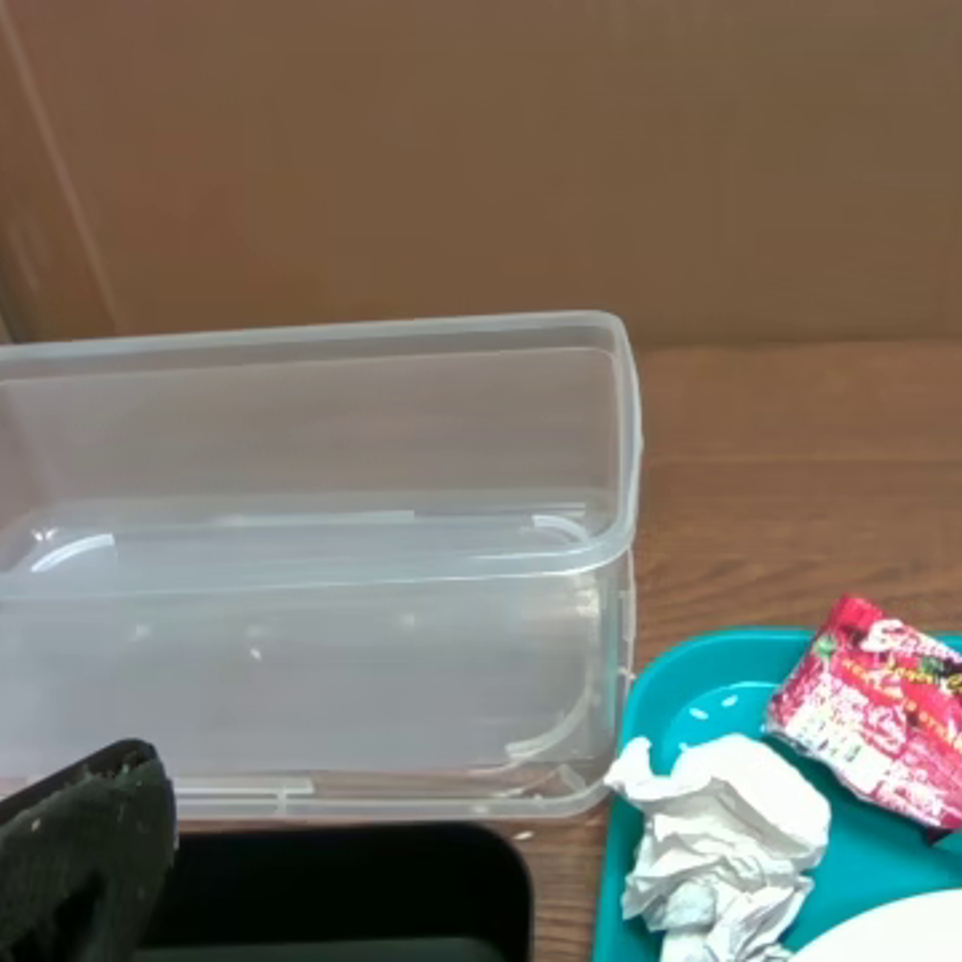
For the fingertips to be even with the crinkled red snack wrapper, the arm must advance 158 millimeters.
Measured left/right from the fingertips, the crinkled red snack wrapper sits 103 millimeters right.
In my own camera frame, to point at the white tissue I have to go down.
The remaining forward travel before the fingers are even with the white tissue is 109 millimeters.
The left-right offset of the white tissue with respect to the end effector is 43 millimeters right.
